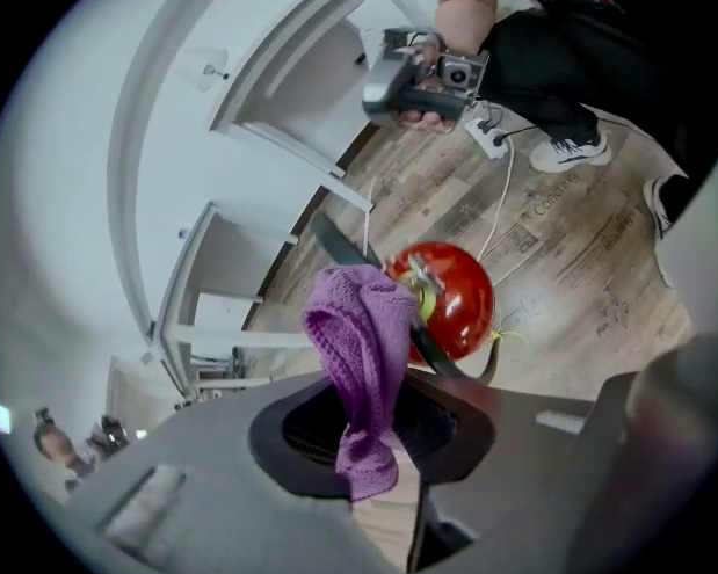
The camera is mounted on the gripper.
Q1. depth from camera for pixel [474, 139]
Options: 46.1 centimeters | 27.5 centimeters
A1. 46.1 centimeters

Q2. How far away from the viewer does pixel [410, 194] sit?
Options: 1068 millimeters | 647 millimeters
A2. 647 millimeters

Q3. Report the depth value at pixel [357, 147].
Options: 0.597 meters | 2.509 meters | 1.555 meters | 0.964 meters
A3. 0.964 meters

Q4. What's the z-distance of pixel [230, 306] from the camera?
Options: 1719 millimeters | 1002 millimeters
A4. 1719 millimeters

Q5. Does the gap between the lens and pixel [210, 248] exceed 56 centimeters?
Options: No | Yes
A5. Yes

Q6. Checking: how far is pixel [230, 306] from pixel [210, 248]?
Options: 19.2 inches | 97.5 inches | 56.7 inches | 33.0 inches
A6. 33.0 inches

